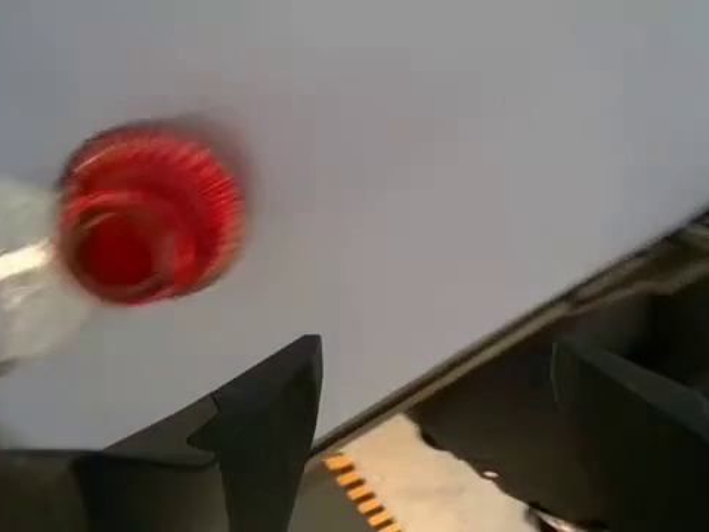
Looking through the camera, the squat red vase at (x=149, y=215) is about 150 millimetres away.
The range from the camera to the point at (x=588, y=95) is 261 millimetres.
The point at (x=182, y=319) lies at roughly 266 millimetres from the camera.
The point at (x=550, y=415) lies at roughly 340 millimetres from the camera.
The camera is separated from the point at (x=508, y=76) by 250 millimetres.
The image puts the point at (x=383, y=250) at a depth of 272 millimetres.
